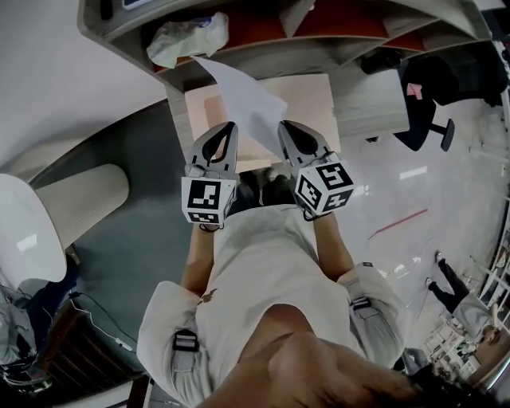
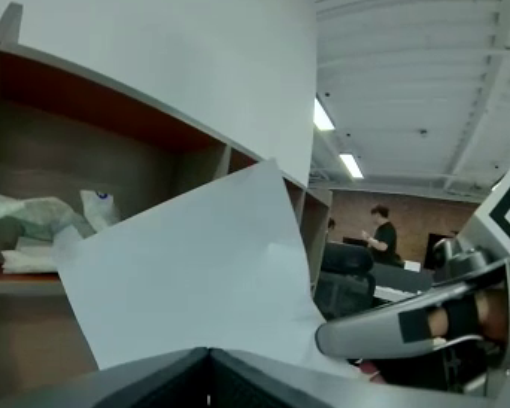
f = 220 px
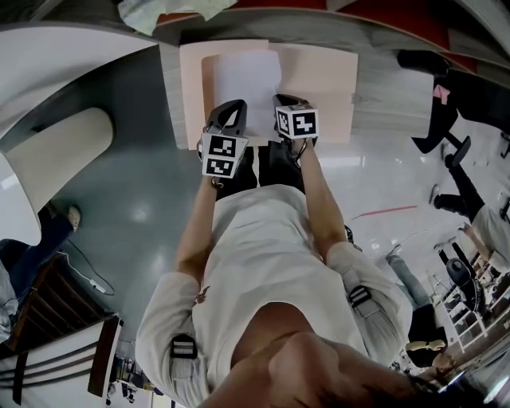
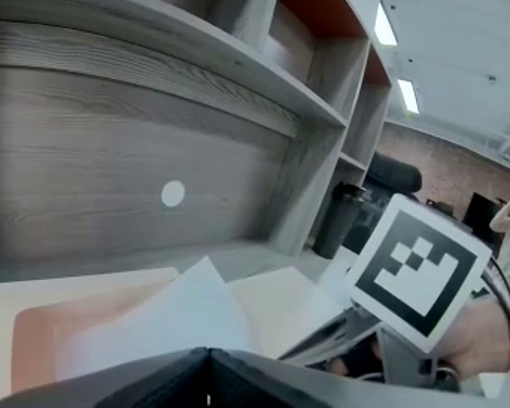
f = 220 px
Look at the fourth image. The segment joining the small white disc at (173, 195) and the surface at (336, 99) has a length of forty-two centimetres.
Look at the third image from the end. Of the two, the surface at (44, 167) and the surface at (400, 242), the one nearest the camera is the surface at (44, 167).
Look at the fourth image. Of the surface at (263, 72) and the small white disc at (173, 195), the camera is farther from the small white disc at (173, 195).
